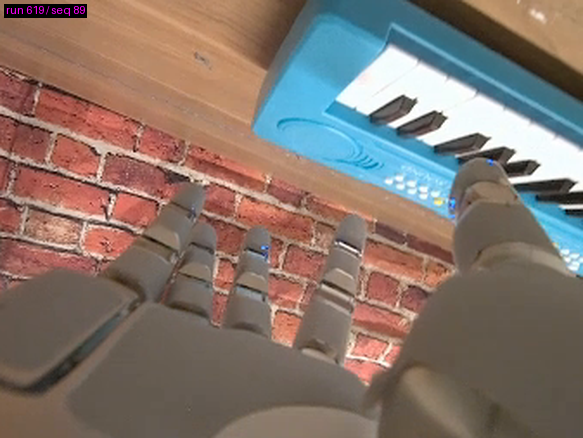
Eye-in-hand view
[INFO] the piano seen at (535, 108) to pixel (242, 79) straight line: 9 inches
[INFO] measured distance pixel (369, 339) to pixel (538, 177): 27 inches
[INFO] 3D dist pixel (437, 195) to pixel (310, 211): 23 inches
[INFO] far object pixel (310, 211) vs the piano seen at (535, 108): pixel (310, 211)
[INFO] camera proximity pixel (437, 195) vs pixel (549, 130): pixel (549, 130)
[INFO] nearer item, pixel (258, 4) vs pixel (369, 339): pixel (258, 4)
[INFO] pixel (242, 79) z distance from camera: 14 inches
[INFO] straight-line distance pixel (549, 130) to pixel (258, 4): 7 inches
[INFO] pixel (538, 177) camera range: 9 inches
